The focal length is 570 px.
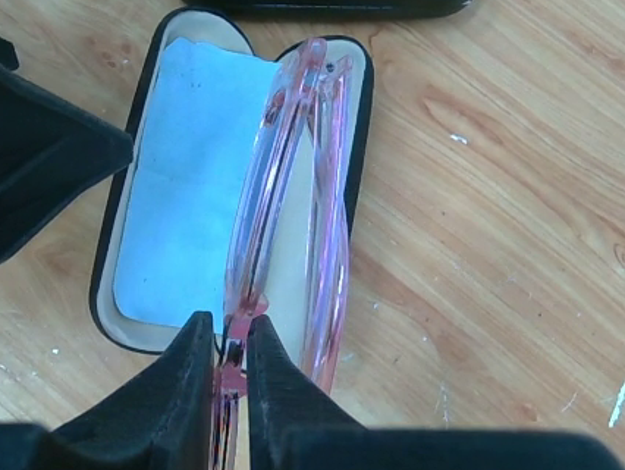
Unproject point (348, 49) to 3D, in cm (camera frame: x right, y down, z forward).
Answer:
(1.6, -8.6, 27.2)

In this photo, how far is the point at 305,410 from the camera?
84mm

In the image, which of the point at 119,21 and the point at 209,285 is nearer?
the point at 209,285

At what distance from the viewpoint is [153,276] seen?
0.827 ft

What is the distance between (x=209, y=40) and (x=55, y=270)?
0.135 meters

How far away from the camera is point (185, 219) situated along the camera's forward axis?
26.4 cm

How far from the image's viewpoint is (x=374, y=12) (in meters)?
0.293

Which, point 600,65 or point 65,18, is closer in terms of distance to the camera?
point 65,18

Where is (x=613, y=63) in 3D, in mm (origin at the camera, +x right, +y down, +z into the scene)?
(163, -92, 328)

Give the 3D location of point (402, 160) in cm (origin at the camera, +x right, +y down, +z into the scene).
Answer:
(4.6, -3.8, 30.3)

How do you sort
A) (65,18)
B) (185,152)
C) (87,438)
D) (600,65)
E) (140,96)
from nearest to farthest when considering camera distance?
(87,438) < (140,96) < (185,152) < (65,18) < (600,65)

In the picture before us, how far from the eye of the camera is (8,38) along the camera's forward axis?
11.15 inches

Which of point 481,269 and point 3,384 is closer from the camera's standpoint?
point 3,384

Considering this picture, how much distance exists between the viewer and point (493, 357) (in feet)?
0.964

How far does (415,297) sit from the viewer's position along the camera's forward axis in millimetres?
293

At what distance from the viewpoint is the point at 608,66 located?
0.327 meters

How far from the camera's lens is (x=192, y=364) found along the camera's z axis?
0.102 metres

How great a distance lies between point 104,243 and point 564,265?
22.9 cm

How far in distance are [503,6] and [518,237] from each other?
0.416 feet

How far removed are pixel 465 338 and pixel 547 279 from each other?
53mm

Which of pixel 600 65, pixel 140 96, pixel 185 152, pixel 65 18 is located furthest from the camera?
pixel 600 65

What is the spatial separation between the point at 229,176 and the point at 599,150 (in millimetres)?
198

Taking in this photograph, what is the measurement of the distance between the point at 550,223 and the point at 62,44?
0.270 meters
